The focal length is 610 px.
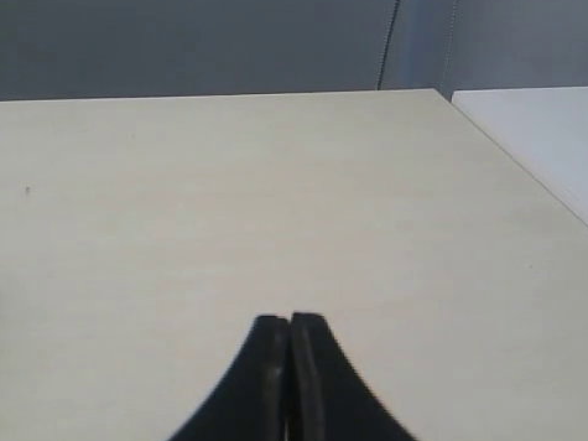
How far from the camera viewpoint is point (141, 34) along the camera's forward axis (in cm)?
83.1

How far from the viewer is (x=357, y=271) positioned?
1.445 feet

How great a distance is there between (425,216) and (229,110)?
0.254 m

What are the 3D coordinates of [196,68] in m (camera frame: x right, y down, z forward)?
(-0.141, -0.219, 0.874)

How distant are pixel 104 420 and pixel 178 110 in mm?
385

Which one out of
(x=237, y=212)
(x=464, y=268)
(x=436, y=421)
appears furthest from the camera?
(x=237, y=212)

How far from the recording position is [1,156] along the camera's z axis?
0.539 meters

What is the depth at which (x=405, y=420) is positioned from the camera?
339 mm

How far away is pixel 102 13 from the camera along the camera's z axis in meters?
0.804

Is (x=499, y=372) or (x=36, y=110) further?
(x=36, y=110)

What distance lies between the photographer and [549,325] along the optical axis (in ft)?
1.342

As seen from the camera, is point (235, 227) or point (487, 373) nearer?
point (487, 373)

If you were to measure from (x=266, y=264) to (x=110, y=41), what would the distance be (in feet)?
1.734

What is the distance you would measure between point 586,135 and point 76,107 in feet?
1.756

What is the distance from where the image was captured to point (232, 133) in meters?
0.606

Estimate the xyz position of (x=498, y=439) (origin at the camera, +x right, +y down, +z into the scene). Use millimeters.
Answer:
(109, 116, 333)

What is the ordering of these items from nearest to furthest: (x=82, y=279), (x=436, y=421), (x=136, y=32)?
(x=436, y=421), (x=82, y=279), (x=136, y=32)

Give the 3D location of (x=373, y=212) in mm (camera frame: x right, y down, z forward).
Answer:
(66, -7, 505)

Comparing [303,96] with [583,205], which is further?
[303,96]

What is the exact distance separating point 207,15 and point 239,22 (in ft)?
0.150

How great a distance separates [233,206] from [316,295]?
0.122m

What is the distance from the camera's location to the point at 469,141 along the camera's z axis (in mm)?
626

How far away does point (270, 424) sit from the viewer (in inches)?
3.15
